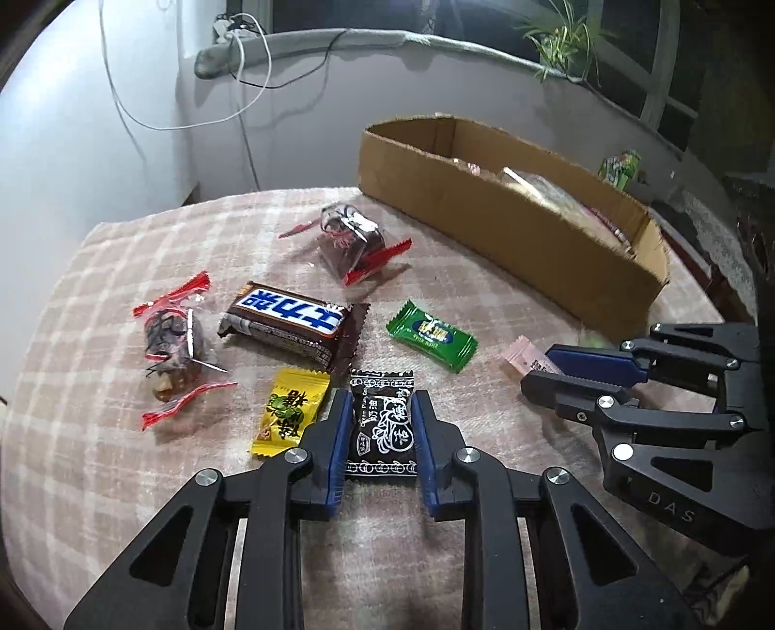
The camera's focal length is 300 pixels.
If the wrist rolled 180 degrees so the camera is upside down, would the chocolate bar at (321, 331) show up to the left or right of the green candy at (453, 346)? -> right
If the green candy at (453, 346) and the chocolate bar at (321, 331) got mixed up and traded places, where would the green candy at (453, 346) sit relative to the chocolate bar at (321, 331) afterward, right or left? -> left
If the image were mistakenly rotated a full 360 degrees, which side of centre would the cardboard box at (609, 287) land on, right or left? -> right
